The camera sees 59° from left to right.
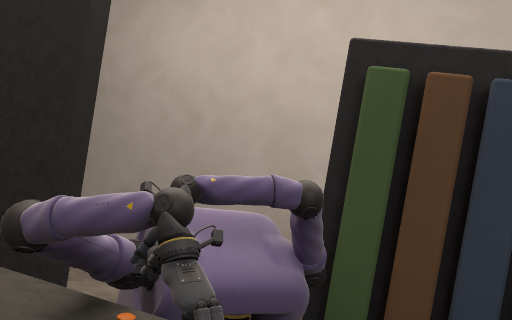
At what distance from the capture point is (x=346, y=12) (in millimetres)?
3484

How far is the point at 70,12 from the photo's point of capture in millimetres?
1990

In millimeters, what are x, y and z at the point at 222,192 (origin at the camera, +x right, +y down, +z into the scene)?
(-73, 71, 980)

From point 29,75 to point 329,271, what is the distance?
159.1cm

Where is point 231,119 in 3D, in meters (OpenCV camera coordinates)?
(-0.205, -0.339, 3.759)

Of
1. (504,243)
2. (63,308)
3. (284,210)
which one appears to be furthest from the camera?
(284,210)

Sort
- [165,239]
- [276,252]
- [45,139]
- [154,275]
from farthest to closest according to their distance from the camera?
1. [45,139]
2. [276,252]
3. [154,275]
4. [165,239]

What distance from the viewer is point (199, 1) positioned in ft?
12.72

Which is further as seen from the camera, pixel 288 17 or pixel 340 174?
pixel 288 17

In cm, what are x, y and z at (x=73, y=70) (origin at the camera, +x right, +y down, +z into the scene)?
(-80.5, -39.5, 197.8)

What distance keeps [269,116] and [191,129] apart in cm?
70.6

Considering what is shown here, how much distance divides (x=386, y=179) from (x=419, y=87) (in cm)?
31.3

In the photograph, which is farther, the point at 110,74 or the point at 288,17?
the point at 110,74

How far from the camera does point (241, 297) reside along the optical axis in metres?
1.05

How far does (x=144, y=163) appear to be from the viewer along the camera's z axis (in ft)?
13.14

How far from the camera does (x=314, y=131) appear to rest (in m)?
3.54

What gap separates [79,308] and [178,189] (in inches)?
16.02

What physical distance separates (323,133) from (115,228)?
9.583ft

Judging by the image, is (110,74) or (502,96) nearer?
(502,96)

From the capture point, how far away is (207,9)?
385.1 cm

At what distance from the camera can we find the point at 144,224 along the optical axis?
0.72 metres

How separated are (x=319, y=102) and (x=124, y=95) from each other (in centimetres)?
179.2

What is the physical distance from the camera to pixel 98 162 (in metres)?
4.16
